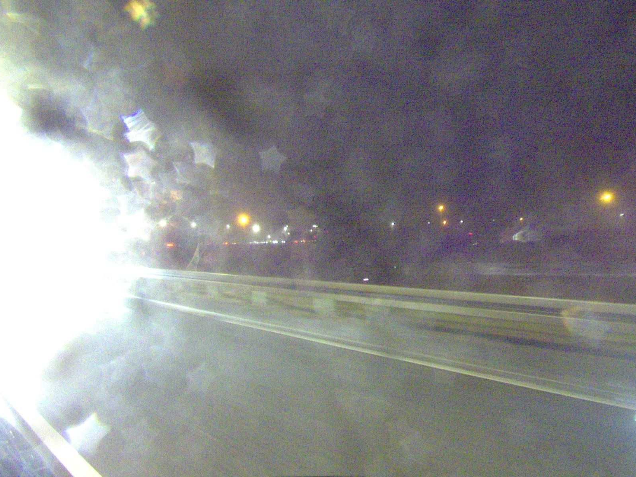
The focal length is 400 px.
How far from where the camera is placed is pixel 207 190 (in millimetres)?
10919

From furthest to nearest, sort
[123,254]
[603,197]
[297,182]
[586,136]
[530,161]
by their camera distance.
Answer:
1. [123,254]
2. [297,182]
3. [530,161]
4. [586,136]
5. [603,197]

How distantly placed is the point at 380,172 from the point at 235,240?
588 inches

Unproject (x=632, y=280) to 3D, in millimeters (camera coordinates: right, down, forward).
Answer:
(6808, 879, 8526)

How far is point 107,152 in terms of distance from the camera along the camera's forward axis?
58.2 ft

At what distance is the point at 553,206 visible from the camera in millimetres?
10130

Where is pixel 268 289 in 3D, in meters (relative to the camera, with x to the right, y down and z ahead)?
(-0.97, 0.98, 7.81)

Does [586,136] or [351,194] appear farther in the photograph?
[351,194]

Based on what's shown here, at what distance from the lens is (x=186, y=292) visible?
39.6 ft

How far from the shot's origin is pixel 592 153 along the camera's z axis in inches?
403

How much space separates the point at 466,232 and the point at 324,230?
37.2ft

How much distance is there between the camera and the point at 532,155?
11772 mm

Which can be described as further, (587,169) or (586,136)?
(586,136)

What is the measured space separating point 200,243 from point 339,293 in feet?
49.7

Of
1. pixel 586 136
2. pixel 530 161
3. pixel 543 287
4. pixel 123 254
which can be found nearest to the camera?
pixel 543 287

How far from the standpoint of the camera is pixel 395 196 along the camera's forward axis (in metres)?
13.8

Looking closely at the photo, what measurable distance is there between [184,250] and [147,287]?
238 inches

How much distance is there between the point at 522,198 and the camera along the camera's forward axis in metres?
11.3

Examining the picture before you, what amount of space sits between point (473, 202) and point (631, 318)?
10.3m

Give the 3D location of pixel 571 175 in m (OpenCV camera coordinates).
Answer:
(6.20, -1.50, 9.65)

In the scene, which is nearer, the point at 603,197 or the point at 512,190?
the point at 603,197

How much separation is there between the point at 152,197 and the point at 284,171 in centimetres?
719

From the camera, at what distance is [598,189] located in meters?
11.0
